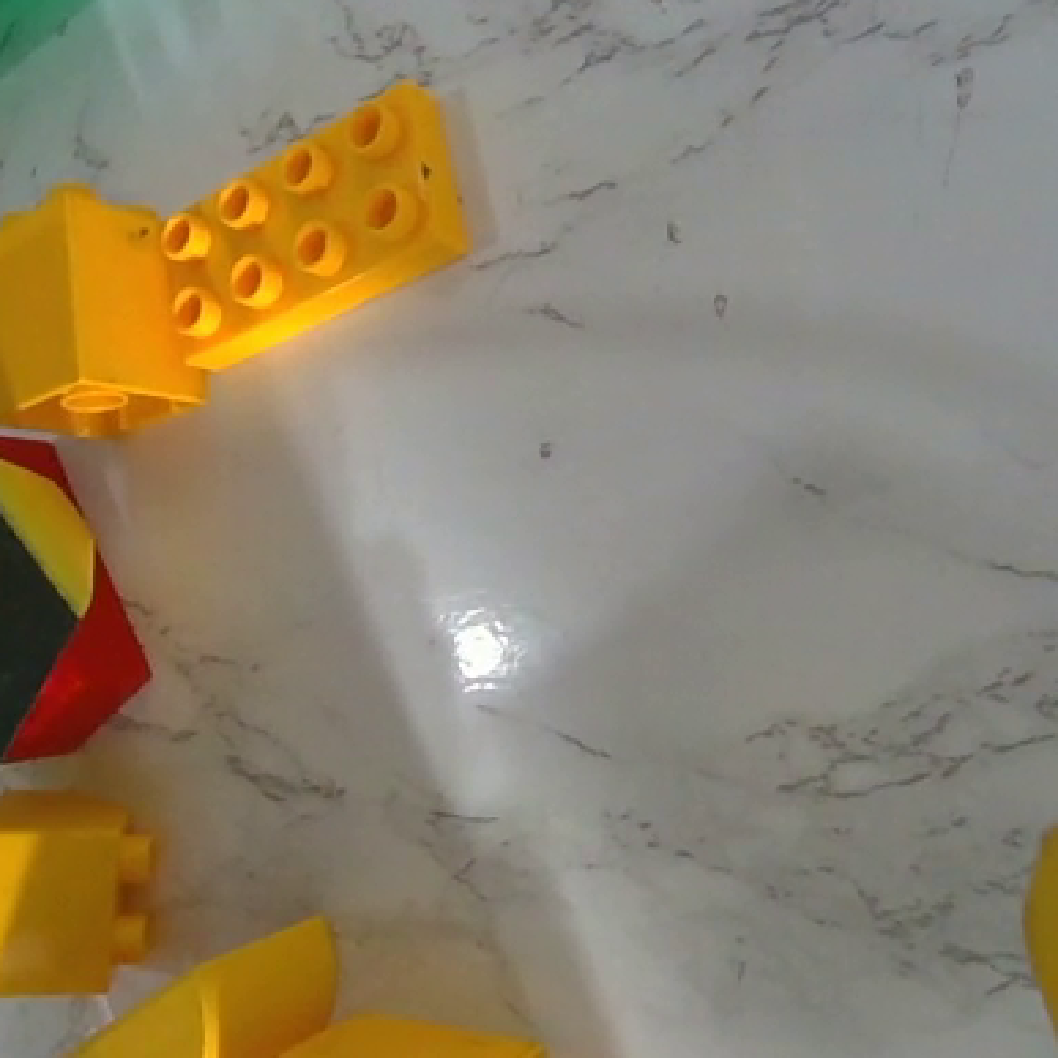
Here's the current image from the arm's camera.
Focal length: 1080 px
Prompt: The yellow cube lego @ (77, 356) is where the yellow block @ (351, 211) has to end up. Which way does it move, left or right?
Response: left

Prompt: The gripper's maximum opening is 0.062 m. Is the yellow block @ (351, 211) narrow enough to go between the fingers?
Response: yes

